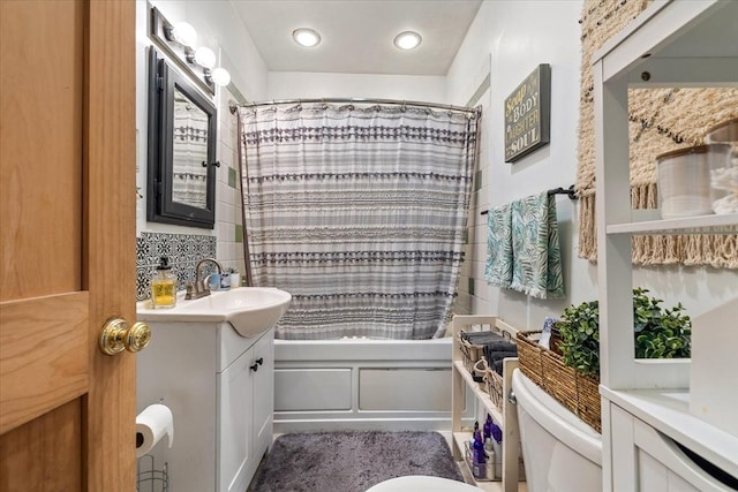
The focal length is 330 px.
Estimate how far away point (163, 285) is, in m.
1.293
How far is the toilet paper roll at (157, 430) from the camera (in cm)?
95.8
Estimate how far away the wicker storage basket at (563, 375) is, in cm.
82.0
